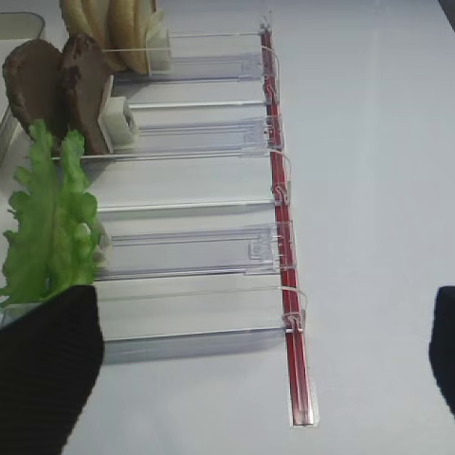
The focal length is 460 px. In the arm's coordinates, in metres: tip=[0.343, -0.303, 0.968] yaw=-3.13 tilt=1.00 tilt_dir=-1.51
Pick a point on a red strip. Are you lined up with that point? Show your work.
Red strip: pixel (296, 341)
Spot straight below the gripper: (286, 434)
Error right in the image ≈ 0.008 m
Error up in the image ≈ 0.053 m
Image right, in the arm's axes = (cos(yaw), sin(yaw)) = (cos(-3.13), sin(-3.13)) = (-1.000, -0.012)
Image up, in the arm's axes = (-sin(yaw), cos(yaw)) = (0.012, -1.000)
Move = error right × image right + error up × image up = 0.008 × (-1.000, -0.012) + 0.053 × (0.012, -1.000) = (-0.007, -0.053) m
Target = tip + move = (0.343, -0.303) + (-0.007, -0.053) = (0.336, -0.356) m
Distance to move = √((-0.007)² + (-0.053)²) = 0.053 m
Lined up (within 0.02 m)? 0.053 ≥ 0.02, so no
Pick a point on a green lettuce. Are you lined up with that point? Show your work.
Green lettuce: pixel (51, 250)
Spot straight below the gripper: (286, 434)
Error right in the image ≈ -0.125 m
Error up in the image ≈ 0.081 m
Image right, in the arm's axes = (cos(yaw), sin(yaw)) = (cos(-3.13), sin(-3.13)) = (-1.000, -0.012)
Image up, in the arm's axes = (-sin(yaw), cos(yaw)) = (0.012, -1.000)
Move = error right × image right + error up × image up = -0.125 × (-1.000, -0.012) + 0.081 × (0.012, -1.000) = (0.126, -0.080) m
Target = tip + move = (0.343, -0.303) + (0.126, -0.080) = (0.469, -0.383) m
Distance to move = √(0.126² + (-0.080)²) = 0.149 m
Lined up (within 0.02 m)? 0.149 ≥ 0.02, so no
